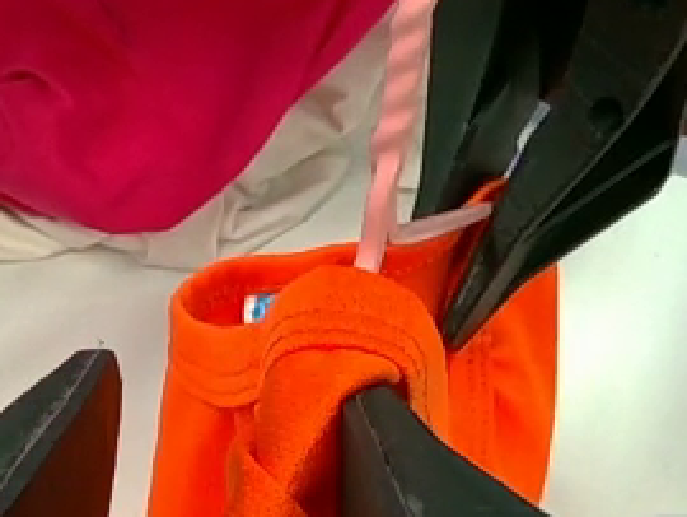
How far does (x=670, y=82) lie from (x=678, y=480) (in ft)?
1.252

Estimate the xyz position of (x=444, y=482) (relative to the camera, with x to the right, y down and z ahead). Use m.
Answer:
(0.010, 0.022, 0.097)

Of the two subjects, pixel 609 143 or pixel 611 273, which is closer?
pixel 609 143

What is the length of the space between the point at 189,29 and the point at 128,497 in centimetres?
27.7

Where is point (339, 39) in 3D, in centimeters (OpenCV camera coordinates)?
(-0.3, -13.5, 61.9)

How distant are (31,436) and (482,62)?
0.165 meters

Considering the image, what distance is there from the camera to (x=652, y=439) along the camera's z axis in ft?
1.940

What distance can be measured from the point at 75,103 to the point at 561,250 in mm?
394

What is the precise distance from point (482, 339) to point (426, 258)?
40mm

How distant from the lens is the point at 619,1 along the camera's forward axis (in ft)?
0.710

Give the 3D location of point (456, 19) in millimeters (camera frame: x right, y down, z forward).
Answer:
(27, -57, 241)

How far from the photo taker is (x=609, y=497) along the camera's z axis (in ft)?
1.824

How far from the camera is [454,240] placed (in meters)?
0.255

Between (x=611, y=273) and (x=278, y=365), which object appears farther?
(x=611, y=273)

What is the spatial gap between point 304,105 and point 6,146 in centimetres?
20.2

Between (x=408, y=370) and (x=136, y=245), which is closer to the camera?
(x=408, y=370)

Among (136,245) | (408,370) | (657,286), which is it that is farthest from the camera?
(657,286)

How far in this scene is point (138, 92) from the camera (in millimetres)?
604

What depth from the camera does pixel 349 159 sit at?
722mm

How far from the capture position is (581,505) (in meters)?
0.550

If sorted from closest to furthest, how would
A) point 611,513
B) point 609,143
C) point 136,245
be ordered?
1. point 609,143
2. point 611,513
3. point 136,245

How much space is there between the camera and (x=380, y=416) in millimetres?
118

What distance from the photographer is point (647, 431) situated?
594mm
